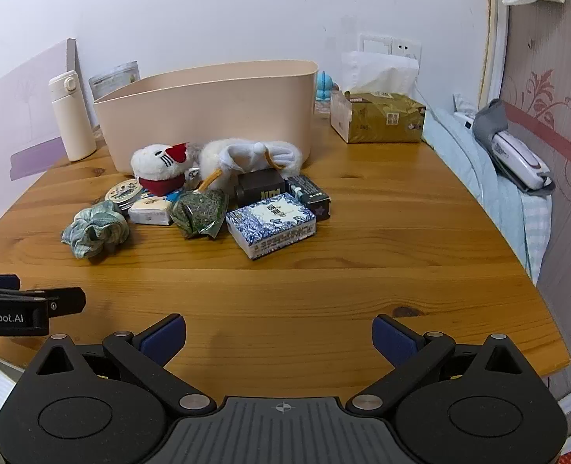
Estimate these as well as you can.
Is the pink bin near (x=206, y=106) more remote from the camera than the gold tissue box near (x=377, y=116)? Nope.
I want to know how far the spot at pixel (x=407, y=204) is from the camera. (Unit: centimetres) 29.3 centimetres.
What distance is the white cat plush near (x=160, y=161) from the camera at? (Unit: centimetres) 25.8 centimetres.
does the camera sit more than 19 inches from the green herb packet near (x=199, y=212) Nope.
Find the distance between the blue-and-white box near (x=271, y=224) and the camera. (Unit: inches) 9.2 inches.
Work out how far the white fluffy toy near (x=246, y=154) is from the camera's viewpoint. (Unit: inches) 10.4 inches.
